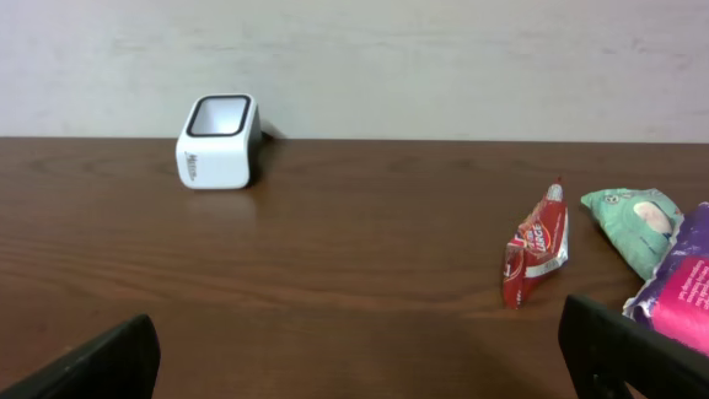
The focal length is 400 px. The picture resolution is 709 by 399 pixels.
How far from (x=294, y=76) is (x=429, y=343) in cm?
41.8

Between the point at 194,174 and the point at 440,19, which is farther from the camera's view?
the point at 440,19

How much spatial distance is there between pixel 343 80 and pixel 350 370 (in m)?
0.407

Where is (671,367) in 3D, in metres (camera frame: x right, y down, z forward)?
(0.050, 0.027, 0.064)

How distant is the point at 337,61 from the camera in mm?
551

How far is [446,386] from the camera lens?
265 millimetres

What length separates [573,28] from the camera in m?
0.506

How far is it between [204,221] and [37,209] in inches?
8.43

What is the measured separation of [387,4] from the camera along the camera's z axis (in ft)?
1.665

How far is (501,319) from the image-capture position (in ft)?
1.020

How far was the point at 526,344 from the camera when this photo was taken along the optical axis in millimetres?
292

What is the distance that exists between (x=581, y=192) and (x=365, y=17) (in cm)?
34.4

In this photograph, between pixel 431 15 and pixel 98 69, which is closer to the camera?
pixel 431 15

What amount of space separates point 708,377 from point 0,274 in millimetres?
494

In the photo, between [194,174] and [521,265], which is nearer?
[521,265]

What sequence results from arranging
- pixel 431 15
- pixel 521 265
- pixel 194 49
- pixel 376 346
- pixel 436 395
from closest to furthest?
pixel 436 395, pixel 376 346, pixel 521 265, pixel 431 15, pixel 194 49

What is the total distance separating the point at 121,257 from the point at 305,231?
0.181m

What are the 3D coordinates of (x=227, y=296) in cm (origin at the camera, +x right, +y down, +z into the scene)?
(-10.8, 8.3, 33.8)

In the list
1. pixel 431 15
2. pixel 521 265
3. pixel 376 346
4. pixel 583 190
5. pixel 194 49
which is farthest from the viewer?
pixel 194 49

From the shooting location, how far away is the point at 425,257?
37.7 cm

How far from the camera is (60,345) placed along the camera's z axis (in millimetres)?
297

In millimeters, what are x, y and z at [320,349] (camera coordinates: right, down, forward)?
(-25, 110, 292)

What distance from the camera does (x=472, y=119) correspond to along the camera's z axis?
1.900 feet
